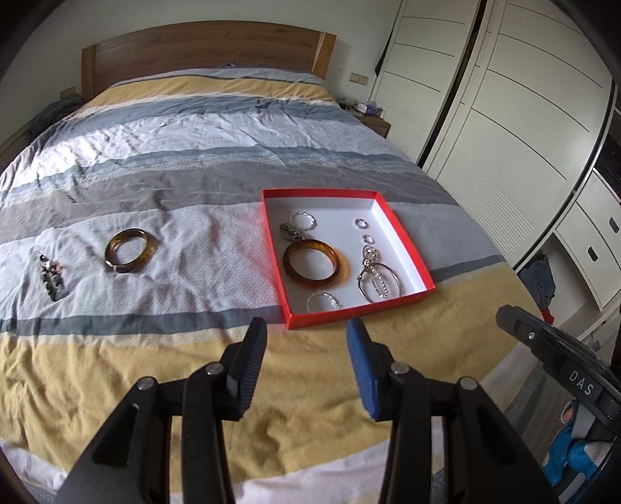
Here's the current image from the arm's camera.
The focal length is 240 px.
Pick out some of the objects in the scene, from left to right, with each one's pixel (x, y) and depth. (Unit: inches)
- brown bangle: [141, 260], 10.1 in
- silver hair clip: [289, 231], 13.3 in
- brown bangle: [296, 245], 12.8 in
- red box: [336, 210], 15.8 in
- wooden nightstand: [380, 126], 61.1 in

